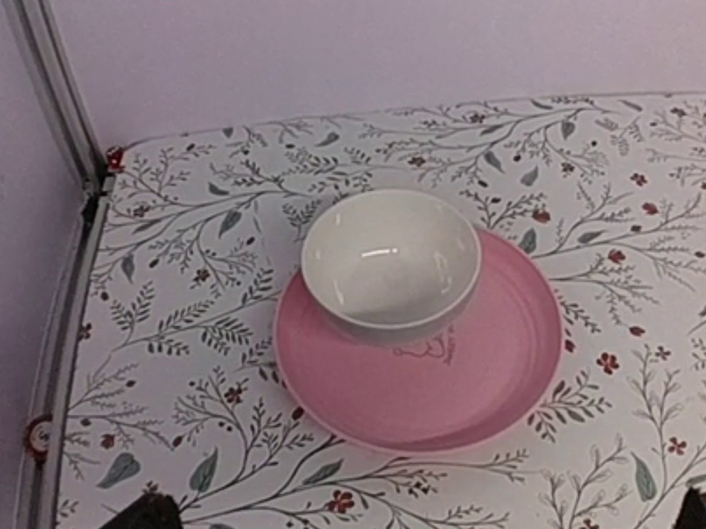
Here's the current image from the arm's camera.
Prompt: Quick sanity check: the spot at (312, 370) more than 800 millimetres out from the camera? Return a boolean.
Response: false

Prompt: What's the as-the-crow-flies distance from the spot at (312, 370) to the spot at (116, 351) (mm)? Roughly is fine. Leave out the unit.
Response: 156

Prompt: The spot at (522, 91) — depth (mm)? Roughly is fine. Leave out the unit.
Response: 596

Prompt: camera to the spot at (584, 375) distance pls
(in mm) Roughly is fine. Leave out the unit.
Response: 392

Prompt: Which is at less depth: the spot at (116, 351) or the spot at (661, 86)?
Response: spot at (116, 351)

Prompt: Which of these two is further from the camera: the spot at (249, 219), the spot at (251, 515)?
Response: spot at (249, 219)

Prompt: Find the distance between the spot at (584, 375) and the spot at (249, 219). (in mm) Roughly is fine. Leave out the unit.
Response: 300

